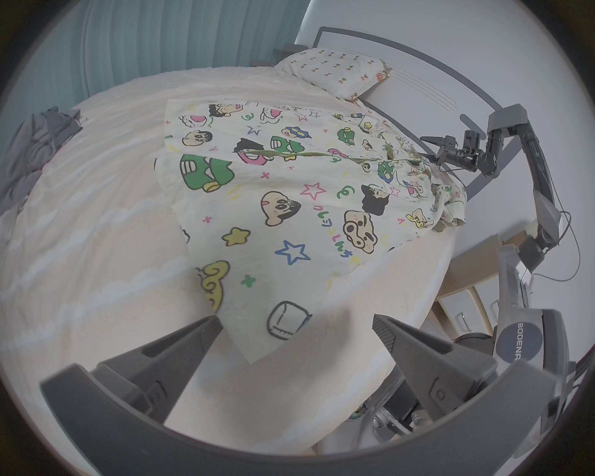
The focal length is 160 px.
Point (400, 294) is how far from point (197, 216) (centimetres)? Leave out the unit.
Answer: 21.7
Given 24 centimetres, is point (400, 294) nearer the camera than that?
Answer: yep
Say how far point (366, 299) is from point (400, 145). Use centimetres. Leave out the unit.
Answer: 48.2
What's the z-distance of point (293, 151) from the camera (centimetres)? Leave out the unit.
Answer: 20.8
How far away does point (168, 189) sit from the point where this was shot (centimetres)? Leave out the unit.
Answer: 12.4
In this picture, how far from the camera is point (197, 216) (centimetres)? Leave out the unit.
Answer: 12.6
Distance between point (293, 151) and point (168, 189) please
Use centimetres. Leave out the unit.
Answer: 16.2
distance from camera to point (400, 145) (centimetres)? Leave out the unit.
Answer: 38.6
